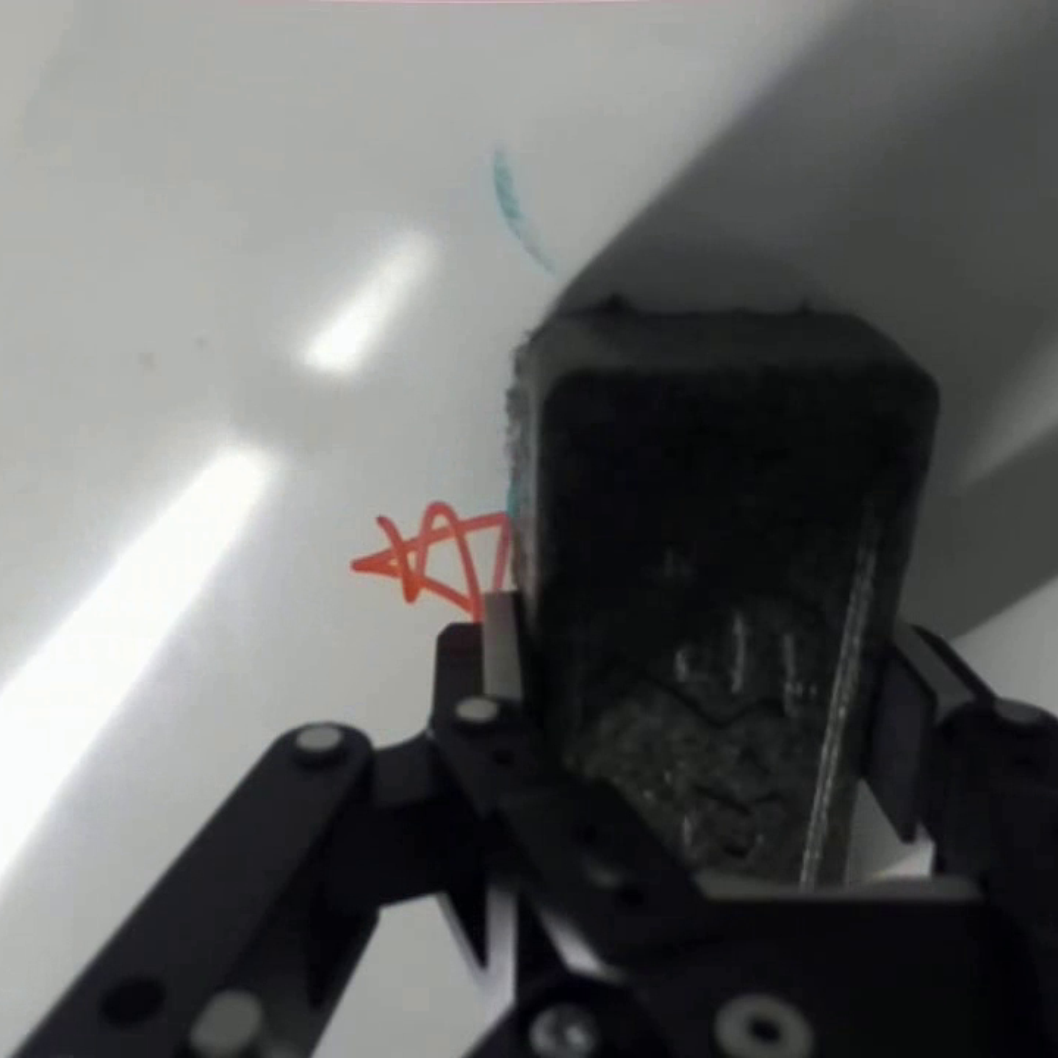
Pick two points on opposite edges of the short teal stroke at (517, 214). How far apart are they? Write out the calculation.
True size ~ 1.7 cm
Endpoints: (492, 156), (538, 263)
Size in the image = sqrt((538 - 492)**2 + (263 - 156)**2) = 116 px
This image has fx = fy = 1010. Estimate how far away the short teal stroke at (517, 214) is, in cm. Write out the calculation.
Depth = focal length * true size / size in the image = 1010 * 1.7 / 116 = 14.8 cm
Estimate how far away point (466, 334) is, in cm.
16.2
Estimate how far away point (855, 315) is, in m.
0.155
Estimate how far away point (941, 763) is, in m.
0.125
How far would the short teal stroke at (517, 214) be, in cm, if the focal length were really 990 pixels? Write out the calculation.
Depth = focal length * true size / size in the image = 990 * 1.7 / 116 = 14.5 cm
